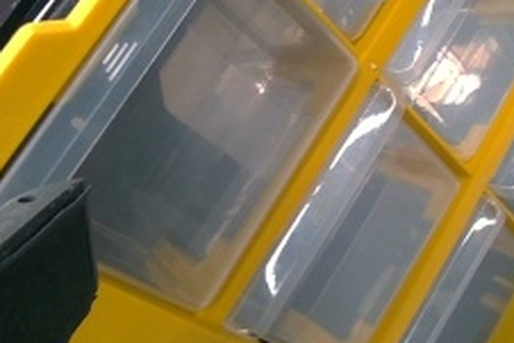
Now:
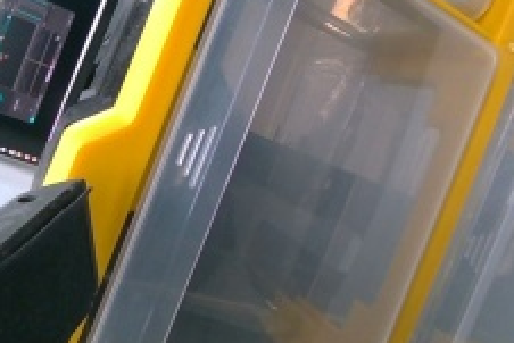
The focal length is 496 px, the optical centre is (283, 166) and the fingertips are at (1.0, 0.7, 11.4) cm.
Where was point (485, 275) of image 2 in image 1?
[316, 255]
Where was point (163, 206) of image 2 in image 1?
[85, 90]
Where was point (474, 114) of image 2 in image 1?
[334, 108]
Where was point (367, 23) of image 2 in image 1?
[279, 36]
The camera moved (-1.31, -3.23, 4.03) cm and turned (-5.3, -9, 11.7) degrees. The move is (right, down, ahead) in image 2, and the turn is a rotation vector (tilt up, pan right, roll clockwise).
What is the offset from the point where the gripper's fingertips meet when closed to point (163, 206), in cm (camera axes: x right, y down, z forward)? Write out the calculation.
Match in image 1: (85, 90)
Lens distortion: small
Without the rotation = (85, 90) rotated by (5.3, 9, -11.7) degrees = (153, 80)
Shift in y = 80 - 206 = -126 px
Pixels from centre = 80 - 166 = -86 px
Depth = (focal length · move down - pixels from centre · move ahead) / shift = (496 · (-3.23) - (-86) · 4.03) / (-126) = (-1602.08 - (-346.58)) / (-126) = -1255.5 / (-126) = 10.0 cm
Right of the camera = (x - centre x) · depth / focal length = (163 - 283) · 10.0 / 496 = -2.4 cm
Down from the camera = (y - centre y) · depth / focal length = (206 - 166) · 10.0 / 496 = 0.8 cm
Offset = (right, down, depth) - fingertips = (-2.4, 0.8, 10.0) - (1.0, 0.7, 11.4) = (-3.4, 0.1, -1.4) cm
Would closing now pinch that exact spot? maybe
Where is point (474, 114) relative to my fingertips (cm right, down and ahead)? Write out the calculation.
Match in image 1: (334, 108)
Lens distortion: small
Without the rotation = (334, 108) rotated by (5.3, 9, -11.7) degrees = (397, 41)
Shift in x = 397 - 474 = -77 px
Pixels from centre = 397 - 283 = 114 px
Depth = (focal length · move right - pixels from centre · move ahead) / shift = (496 · (-1.31) - 114 · 4.03) / (-77) = (-649.76 - 459.42) / (-77) = -1109.18 / (-77) = 14.4 cm
Right of the camera = (x - centre x) · depth / focal length = (474 - 283) · 14.4 / 496 = 5.5 cm
Down from the camera = (y - centre y) · depth / focal length = (114 - 166) · 14.4 / 496 = -1.5 cm
Offset = (right, down, depth) - fingertips = (5.5, -1.5, 14.4) - (1.0, 0.7, 11.4) = (4.5, -2.2, 3.0) cm
Would closing now pinch that exact spot? no
